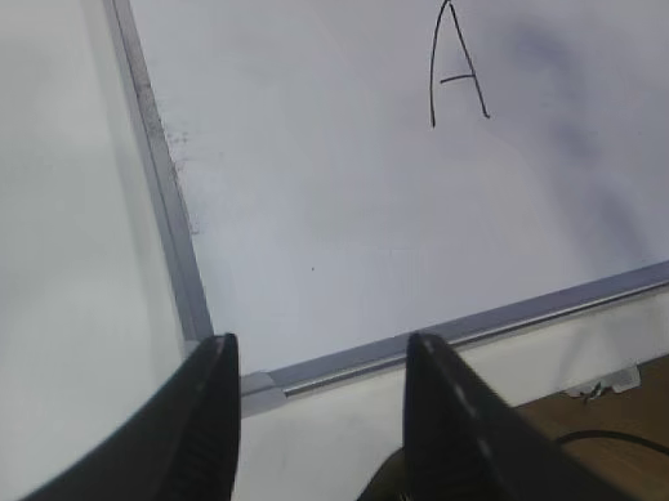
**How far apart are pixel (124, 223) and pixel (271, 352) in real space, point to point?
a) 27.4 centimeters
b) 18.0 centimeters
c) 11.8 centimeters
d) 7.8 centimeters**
c)

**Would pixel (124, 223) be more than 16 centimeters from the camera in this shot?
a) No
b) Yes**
b)

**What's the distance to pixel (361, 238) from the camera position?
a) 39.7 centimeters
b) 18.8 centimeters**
a)

